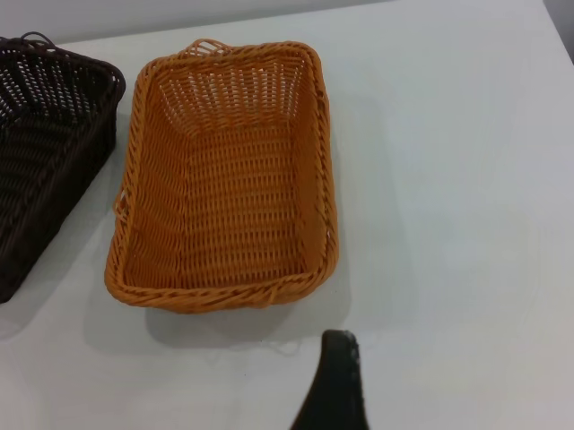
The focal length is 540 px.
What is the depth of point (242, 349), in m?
0.496
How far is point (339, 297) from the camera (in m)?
0.511
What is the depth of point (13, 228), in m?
0.517
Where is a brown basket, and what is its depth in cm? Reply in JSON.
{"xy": [224, 179], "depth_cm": 60.1}
